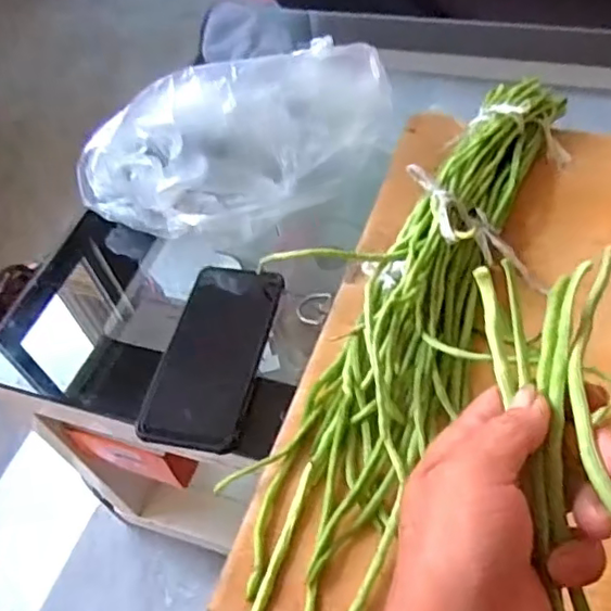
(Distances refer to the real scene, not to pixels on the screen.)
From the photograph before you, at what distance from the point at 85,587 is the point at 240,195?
620mm

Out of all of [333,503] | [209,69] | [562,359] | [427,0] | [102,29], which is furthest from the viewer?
[102,29]

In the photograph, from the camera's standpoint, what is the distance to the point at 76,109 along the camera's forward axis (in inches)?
60.39

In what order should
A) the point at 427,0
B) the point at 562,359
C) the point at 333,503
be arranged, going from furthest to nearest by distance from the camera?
the point at 427,0
the point at 333,503
the point at 562,359

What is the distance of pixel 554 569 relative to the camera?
0.913ft

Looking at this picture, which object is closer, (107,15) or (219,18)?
(219,18)

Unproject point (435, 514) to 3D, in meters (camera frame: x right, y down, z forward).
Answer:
(0.052, 0.084, 0.252)

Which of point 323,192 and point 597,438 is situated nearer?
point 597,438

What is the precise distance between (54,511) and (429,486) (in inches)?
34.84

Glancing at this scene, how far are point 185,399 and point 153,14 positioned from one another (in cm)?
145.5

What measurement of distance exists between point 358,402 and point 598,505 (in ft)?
0.656

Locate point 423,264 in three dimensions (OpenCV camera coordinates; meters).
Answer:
(0.087, -0.030, 0.472)

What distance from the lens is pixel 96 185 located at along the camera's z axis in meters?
0.618

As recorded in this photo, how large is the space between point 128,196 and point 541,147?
0.385 metres

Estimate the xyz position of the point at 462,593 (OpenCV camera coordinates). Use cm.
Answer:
(5.8, 10.6, 23.1)

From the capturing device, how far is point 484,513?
0.241m

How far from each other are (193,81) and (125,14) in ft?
4.866

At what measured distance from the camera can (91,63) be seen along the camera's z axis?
5.323ft

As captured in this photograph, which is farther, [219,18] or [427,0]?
[427,0]

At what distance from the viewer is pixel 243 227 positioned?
1.951 ft

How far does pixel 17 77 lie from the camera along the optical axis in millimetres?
1617

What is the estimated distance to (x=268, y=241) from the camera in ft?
2.754

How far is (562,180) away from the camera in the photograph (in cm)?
56.1
